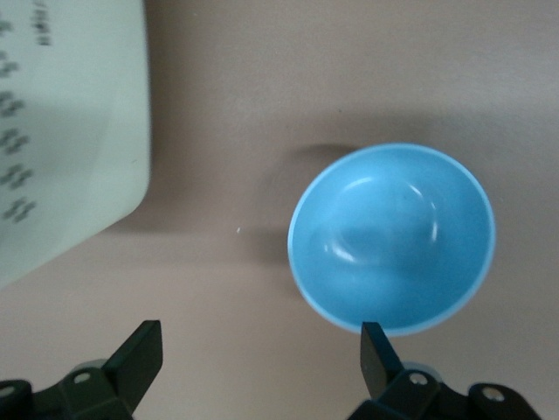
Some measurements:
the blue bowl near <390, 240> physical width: 0.14 m
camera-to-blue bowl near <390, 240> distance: 0.27 m
